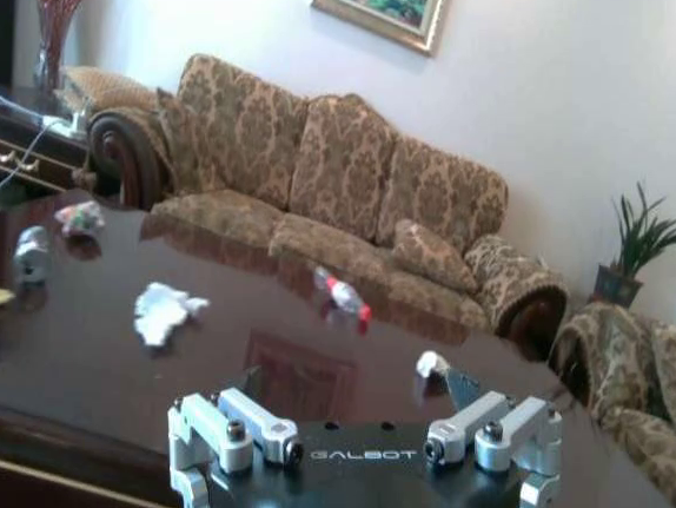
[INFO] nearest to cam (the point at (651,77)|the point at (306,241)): the point at (306,241)
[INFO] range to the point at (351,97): 2.41 m
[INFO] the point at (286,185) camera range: 2.24 m
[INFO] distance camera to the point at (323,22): 2.42 m
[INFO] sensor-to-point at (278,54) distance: 2.44 m
